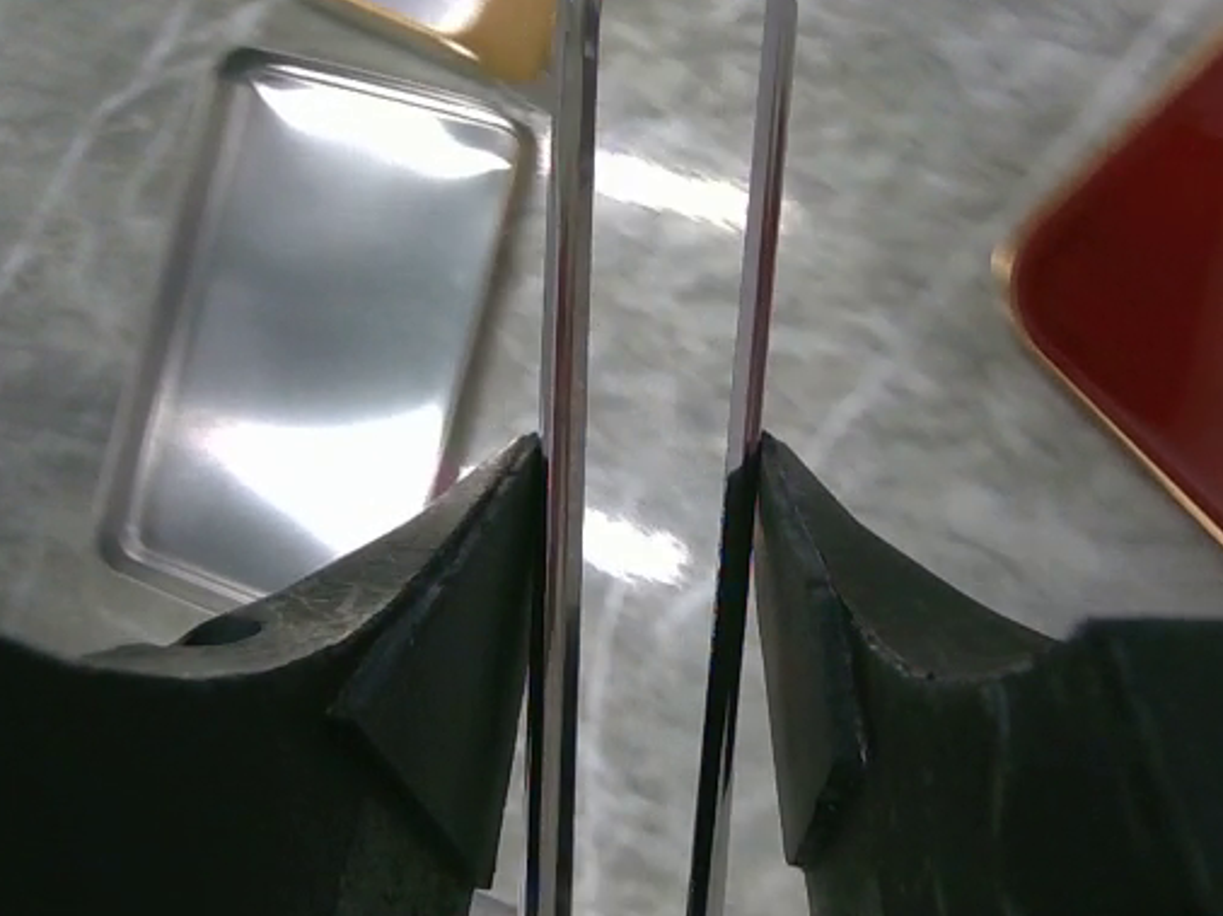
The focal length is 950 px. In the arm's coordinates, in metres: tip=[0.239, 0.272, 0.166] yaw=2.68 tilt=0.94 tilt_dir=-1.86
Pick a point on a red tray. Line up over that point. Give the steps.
Red tray: at (1207, 288)
Where the gripper would land: (782, 427)
Gap right in the picture: about 0.124 m
Gap up in the picture: about 0.041 m
Picture right, in the arm's axes = (cos(yaw), sin(yaw)) = (cos(2.68), sin(2.68)) = (-0.895, 0.445)
Picture up, in the arm's axes = (-sin(yaw), cos(yaw)) = (-0.445, -0.895)
Move = gap right * picture right + gap up * picture up = 0.124 * (-0.895, 0.445) + 0.041 * (-0.445, -0.895) = (-0.129, 0.018) m
Target = tip + move = (0.239, 0.272) + (-0.129, 0.018) = (0.110, 0.290) m
Distance to move = sqrt((-0.129)^2 + 0.018^2) = 0.130 m
Already lined up (within 0.02 m)? 0.130 >= 0.02, so no
